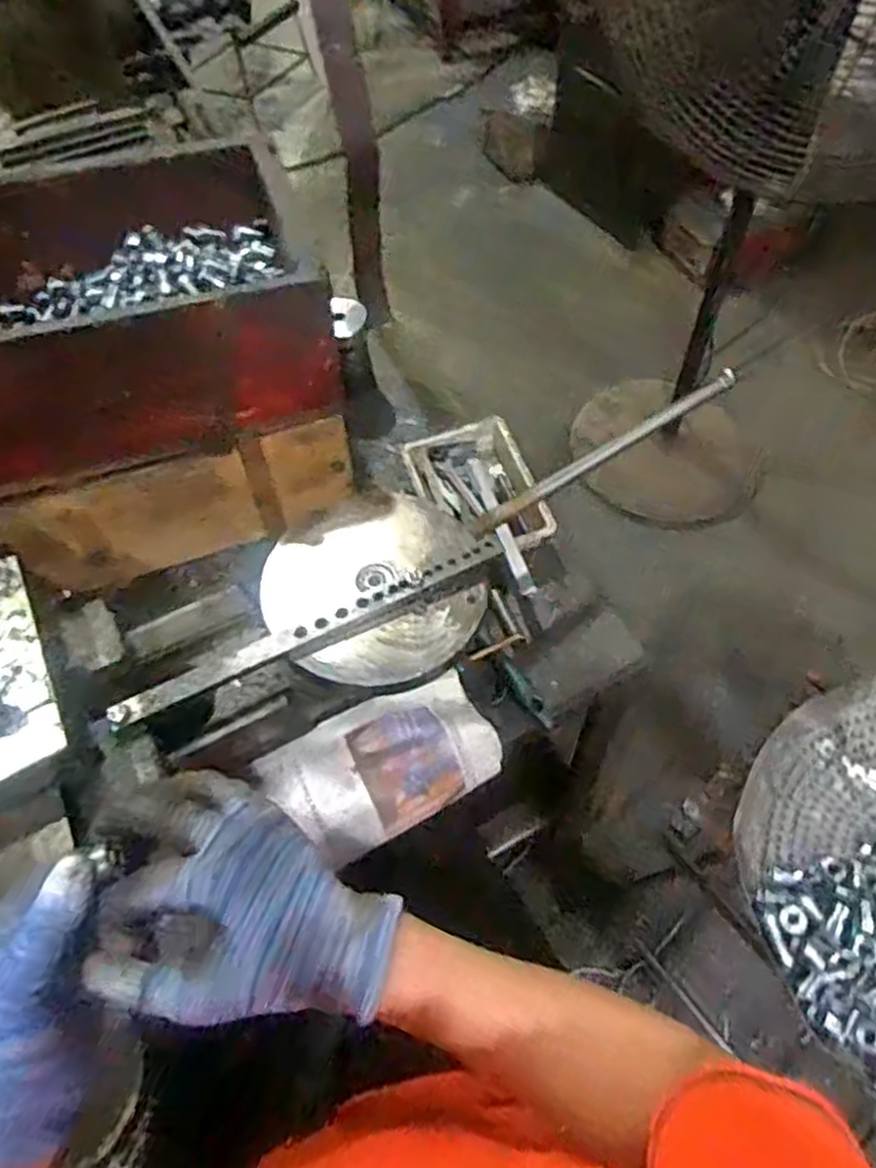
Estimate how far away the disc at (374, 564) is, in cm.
64.3
